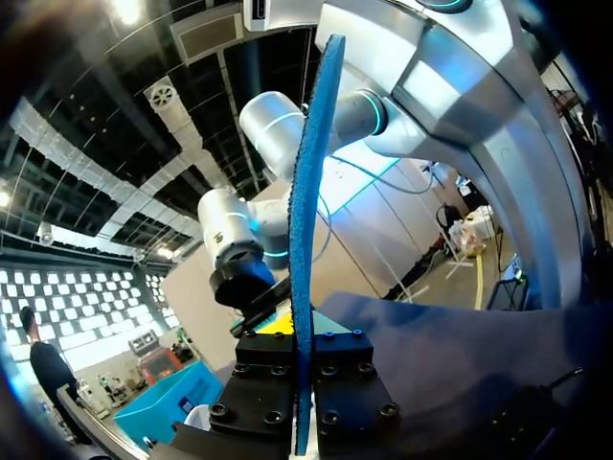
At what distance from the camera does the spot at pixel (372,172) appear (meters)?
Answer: 1.726 m.
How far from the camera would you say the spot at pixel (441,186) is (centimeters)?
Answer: 219.7 cm.
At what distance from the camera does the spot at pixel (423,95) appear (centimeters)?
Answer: 23.8 cm.
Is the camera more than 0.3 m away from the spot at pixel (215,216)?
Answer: Yes.
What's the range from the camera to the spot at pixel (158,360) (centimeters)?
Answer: 225.7 cm.
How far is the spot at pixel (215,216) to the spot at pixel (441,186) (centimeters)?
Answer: 277.0 cm.
